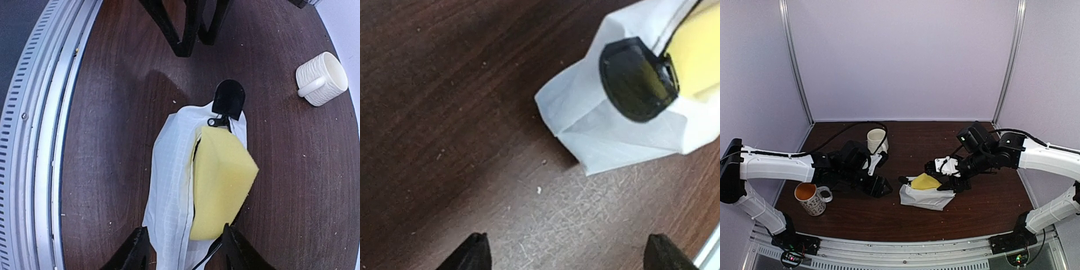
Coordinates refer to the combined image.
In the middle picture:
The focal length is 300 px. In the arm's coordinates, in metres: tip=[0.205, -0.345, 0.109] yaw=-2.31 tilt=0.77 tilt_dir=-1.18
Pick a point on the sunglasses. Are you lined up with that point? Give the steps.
Sunglasses: at (637, 80)
Going straight down, the gripper lands at: (510, 213)
Error right in the image ≈ 0.022 m
Error up in the image ≈ 0.061 m
Image right, in the arm's axes = (cos(yaw), sin(yaw)) = (cos(-2.31), sin(-2.31)) = (-0.674, -0.739)
Image up, in the arm's axes = (-sin(yaw), cos(yaw)) = (0.739, -0.674)
Move = error right × image right + error up × image up = 0.022 × (-0.674, -0.739) + 0.061 × (0.739, -0.674) = (0.030, -0.057) m
New position = tip + move = (0.205, -0.345) + (0.030, -0.057) = (0.235, -0.402) m
Distance to move = √(0.030² + (-0.057)²) = 0.064 m
Lined up (within 0.02 m)? 0.064 ≥ 0.02, so no
